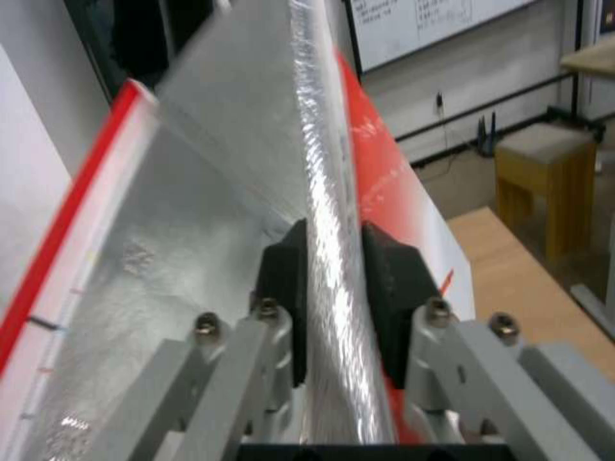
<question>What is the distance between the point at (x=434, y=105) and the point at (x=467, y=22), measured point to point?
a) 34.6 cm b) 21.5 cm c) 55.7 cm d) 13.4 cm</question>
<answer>c</answer>
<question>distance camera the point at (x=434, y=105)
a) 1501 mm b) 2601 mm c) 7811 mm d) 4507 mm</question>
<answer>b</answer>
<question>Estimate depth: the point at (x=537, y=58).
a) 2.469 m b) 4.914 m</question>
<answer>a</answer>
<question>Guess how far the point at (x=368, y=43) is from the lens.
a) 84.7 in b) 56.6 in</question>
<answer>a</answer>
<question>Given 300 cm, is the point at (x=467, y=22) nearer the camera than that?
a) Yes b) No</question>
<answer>a</answer>
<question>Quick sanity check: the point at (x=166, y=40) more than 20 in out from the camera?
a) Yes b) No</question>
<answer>a</answer>
